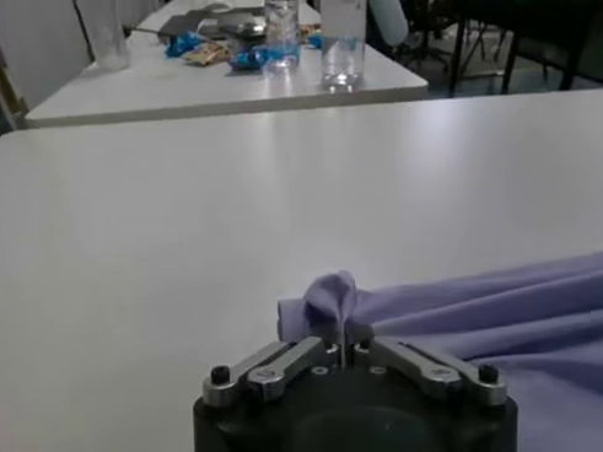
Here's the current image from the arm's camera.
Operator: what is distance of the point at (x=405, y=279) to the camera
(in inches) Number only.
Robot: 10.5
Operator: Depth reading at the point at (x=466, y=21) (inches)? Number only.
Robot: 108.2
Operator: Tell me the distance from the viewpoint to the point at (x=144, y=200). (in inches) Number only.
Robot: 14.4
Operator: need distance the point at (x=437, y=92) to the point at (x=144, y=200)
(in inches) Number only.
Robot: 122.8
Operator: How far does the point at (x=221, y=28) lie from the point of view of this shot (inches)? Number only.
Robot: 40.6
Operator: Give me the depth of the point at (x=437, y=92). (in inches) Number only.
Robot: 120.9
Operator: Nearer to camera: the point at (x=355, y=231), or the point at (x=96, y=54)?
Robot: point at (x=355, y=231)
Operator: Based on this photo, what's the distance between the point at (x=355, y=231) and the point at (x=466, y=21) (inches)? Number only.
Robot: 118.7
